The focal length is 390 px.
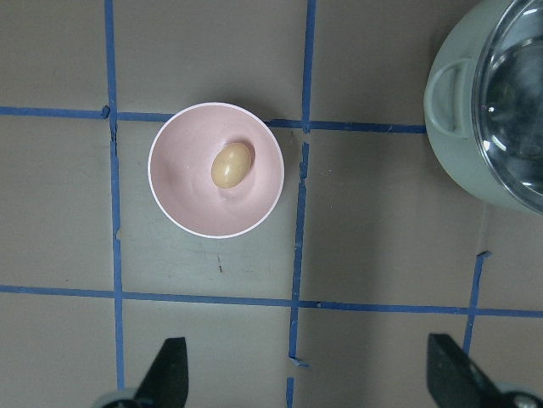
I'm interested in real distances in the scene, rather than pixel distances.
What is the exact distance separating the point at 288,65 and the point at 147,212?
0.257 metres

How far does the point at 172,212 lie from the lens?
0.441m

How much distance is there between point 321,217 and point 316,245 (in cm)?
3.8

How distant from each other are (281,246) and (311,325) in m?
0.121

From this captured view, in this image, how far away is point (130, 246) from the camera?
521 millimetres

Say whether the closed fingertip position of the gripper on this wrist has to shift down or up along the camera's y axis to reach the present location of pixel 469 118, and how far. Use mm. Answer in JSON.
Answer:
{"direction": "up", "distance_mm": 137}

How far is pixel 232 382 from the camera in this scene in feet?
1.829

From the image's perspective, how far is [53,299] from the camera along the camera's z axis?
537 millimetres

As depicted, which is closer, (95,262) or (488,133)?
(488,133)

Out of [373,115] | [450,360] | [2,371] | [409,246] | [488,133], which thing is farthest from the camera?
[2,371]

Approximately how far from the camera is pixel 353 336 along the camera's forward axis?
54.1 centimetres

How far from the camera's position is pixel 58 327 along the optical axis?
0.545 m

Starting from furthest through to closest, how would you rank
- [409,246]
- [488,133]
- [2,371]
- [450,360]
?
[2,371], [409,246], [488,133], [450,360]

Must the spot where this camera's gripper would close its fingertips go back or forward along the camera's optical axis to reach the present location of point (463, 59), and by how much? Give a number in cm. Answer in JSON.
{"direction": "forward", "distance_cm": 20.4}

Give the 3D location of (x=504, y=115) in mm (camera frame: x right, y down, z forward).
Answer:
(261, -102, 444)

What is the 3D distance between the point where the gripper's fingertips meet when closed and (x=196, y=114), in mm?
334

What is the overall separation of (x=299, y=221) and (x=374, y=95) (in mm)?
181

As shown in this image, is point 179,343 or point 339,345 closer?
point 179,343

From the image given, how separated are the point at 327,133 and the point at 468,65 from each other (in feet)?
0.577

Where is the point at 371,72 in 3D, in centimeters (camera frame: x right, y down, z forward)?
(11.7, -16.0, 47.4)

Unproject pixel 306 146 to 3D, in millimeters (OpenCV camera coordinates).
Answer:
(41, -74, 493)

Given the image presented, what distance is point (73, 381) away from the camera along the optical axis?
0.561 m

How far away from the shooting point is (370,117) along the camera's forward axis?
48.4cm

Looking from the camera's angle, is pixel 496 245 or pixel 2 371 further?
pixel 2 371

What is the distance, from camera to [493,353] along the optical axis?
1.784ft

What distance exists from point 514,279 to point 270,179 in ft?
1.160

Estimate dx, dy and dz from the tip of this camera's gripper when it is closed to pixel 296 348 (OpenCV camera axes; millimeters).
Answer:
(19, 140, 386)
